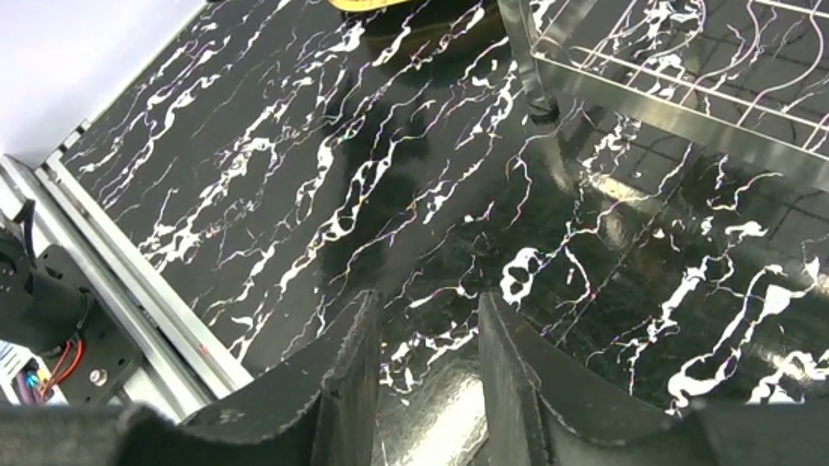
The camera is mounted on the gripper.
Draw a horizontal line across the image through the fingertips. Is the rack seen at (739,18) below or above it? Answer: Above
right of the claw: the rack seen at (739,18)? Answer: Yes
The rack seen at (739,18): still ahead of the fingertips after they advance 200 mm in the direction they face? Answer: Yes
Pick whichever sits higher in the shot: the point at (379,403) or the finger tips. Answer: The finger tips
